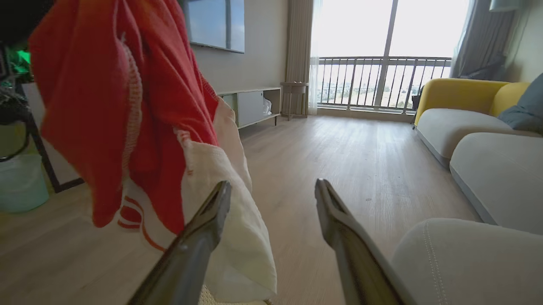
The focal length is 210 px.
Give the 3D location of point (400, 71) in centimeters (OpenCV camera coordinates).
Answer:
(191.9, -118.0, 306.1)

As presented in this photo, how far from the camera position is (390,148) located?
6.294 ft

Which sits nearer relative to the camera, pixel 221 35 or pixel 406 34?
pixel 221 35

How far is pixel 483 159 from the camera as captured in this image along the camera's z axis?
3.223 feet

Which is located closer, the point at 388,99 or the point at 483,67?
the point at 483,67

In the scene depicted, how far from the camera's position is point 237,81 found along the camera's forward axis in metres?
2.477

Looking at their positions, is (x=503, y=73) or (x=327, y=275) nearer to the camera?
(x=327, y=275)

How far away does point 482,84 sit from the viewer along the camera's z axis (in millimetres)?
1902

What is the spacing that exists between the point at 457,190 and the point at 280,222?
1.079m

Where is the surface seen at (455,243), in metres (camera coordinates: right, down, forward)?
(0.336, 0.168, 0.370)

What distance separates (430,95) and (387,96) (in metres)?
1.052

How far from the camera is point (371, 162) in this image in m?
1.624

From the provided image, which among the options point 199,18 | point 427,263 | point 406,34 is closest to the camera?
point 427,263

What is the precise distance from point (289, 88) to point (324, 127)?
2.969 ft

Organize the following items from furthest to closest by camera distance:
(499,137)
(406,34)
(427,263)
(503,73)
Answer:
(406,34) → (503,73) → (499,137) → (427,263)

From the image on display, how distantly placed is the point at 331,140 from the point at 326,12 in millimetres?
2373

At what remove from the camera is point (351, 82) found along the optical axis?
340.8cm

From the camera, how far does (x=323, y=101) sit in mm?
3697

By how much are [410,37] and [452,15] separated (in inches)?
19.80

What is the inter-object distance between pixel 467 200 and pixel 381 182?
1.427 feet

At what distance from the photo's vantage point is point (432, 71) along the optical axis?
9.398ft

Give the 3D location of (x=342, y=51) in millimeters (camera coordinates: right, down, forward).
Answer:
(1156, -1603, 3335)

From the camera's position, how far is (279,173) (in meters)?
1.436
